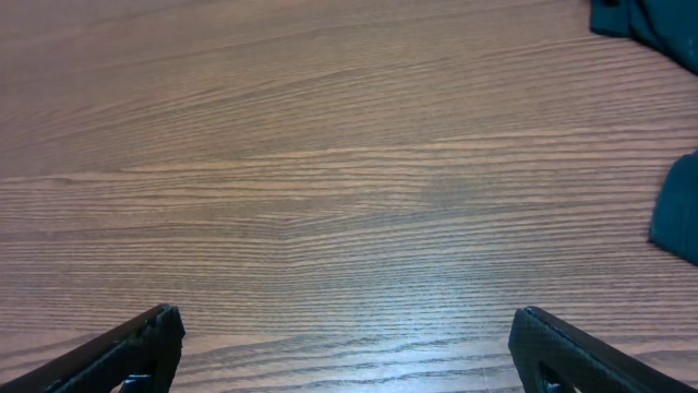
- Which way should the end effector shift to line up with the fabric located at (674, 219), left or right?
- Right.
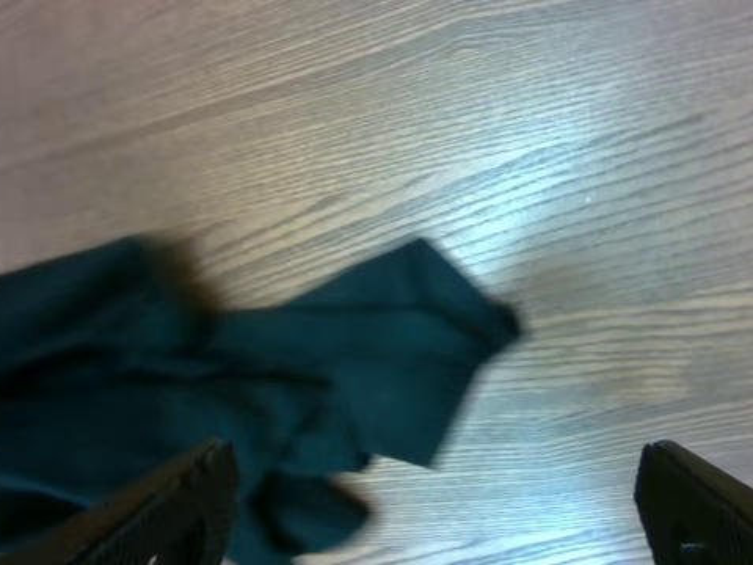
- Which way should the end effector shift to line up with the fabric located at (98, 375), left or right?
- Left.
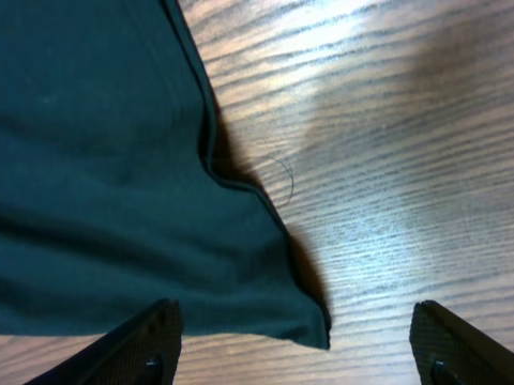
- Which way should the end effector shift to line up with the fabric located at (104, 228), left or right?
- Left.
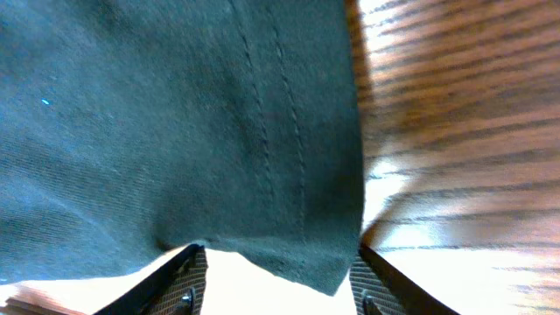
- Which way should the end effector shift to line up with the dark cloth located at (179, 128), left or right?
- Left.
